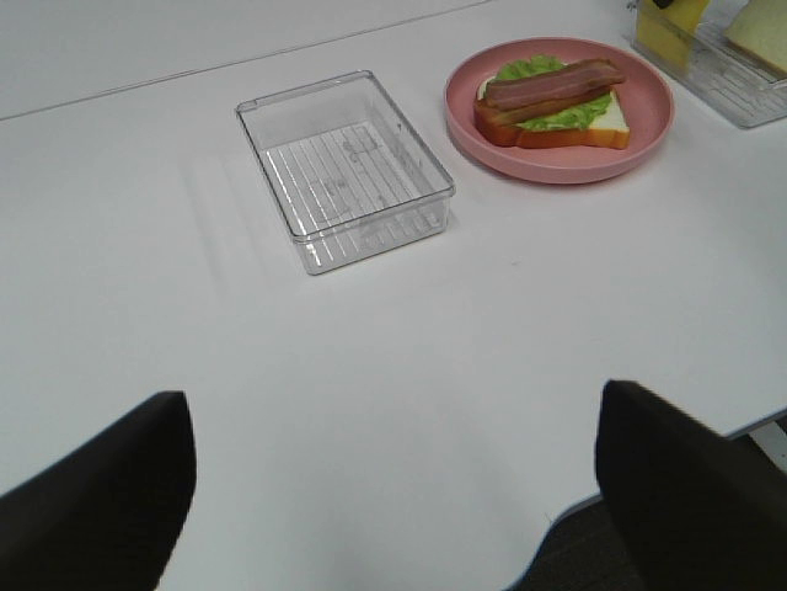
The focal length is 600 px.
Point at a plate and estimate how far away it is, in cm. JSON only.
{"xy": [646, 97], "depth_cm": 58.3}
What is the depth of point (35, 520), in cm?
7.4
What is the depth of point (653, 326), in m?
0.432
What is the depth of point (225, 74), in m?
0.675
